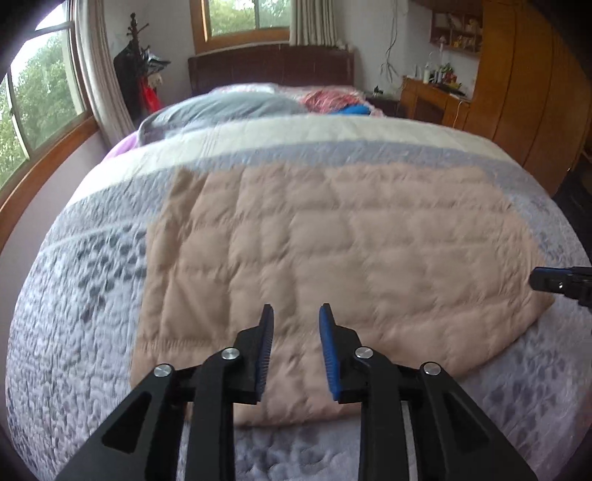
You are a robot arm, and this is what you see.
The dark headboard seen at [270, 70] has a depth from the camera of 188.3cm.
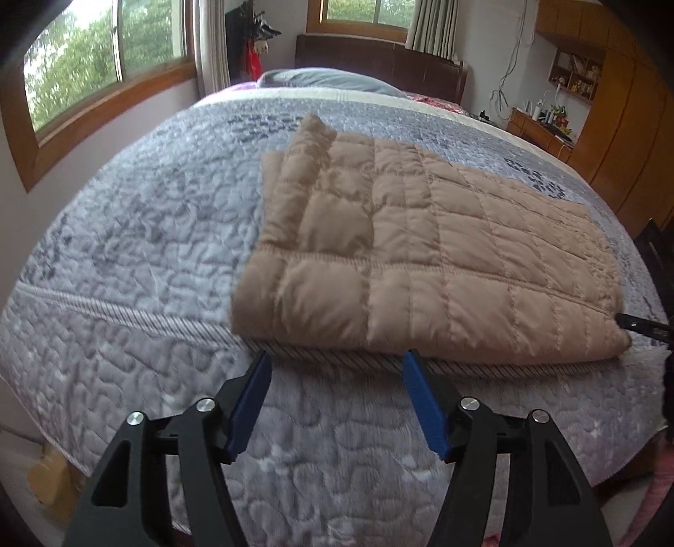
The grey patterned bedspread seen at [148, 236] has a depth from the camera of 22.6cm.
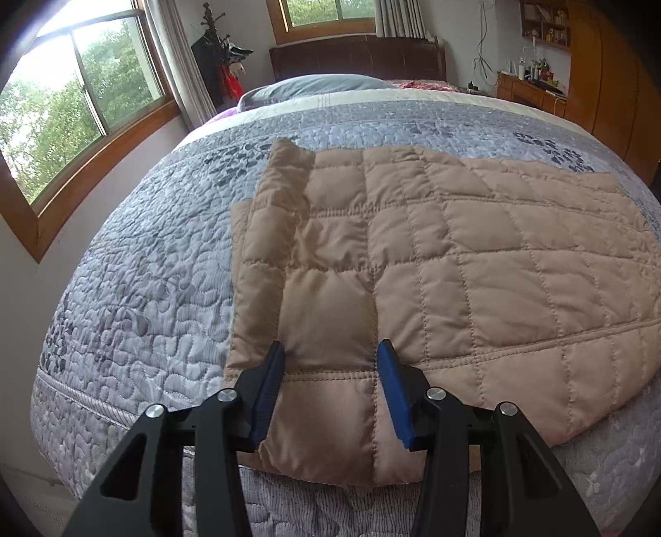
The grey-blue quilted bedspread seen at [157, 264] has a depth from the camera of 25.0cm.
